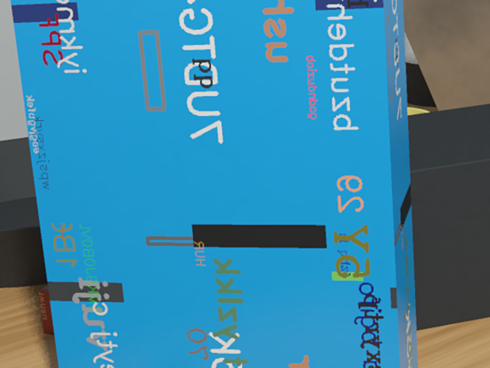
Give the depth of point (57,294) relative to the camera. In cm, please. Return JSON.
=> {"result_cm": 54}
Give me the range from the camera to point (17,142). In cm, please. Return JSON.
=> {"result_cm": 94}
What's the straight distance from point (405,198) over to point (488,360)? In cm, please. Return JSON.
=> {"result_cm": 12}
